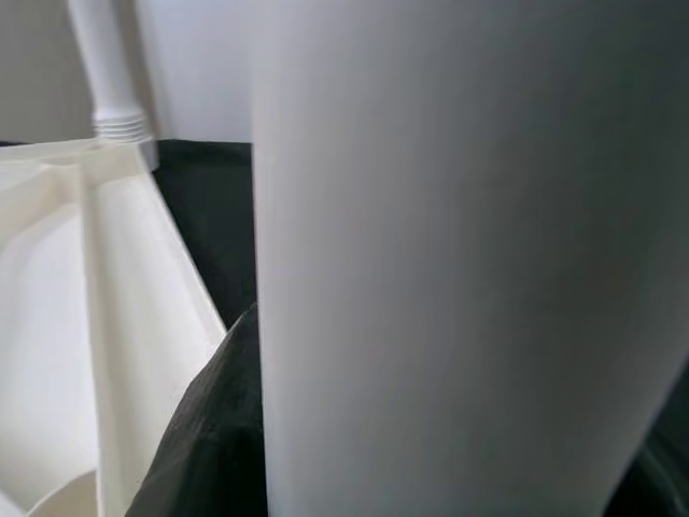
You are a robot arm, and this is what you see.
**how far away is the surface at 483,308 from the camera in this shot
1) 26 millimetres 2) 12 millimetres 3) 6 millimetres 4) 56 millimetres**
4)

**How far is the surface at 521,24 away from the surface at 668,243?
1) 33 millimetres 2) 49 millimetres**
1)

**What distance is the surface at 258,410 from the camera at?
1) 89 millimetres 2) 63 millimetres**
2)

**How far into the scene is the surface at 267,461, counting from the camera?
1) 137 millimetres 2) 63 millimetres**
2)

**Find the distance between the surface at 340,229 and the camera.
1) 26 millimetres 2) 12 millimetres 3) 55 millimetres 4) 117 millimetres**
3)

